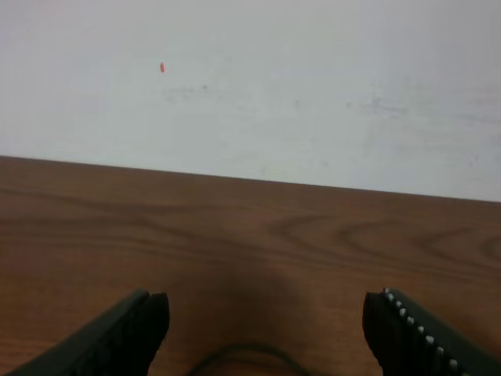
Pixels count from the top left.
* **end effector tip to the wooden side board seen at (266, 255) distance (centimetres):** 35.0
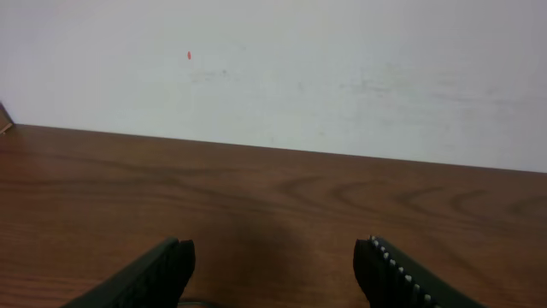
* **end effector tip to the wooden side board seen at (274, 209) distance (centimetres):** 35.0
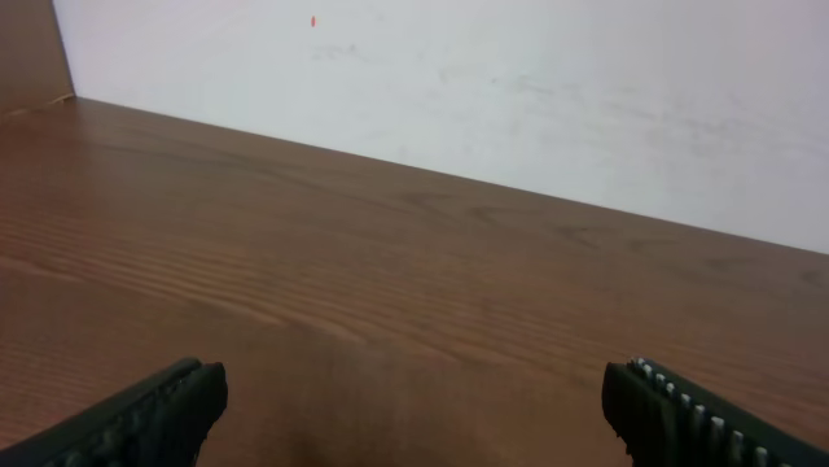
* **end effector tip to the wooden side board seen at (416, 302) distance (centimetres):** 29.2
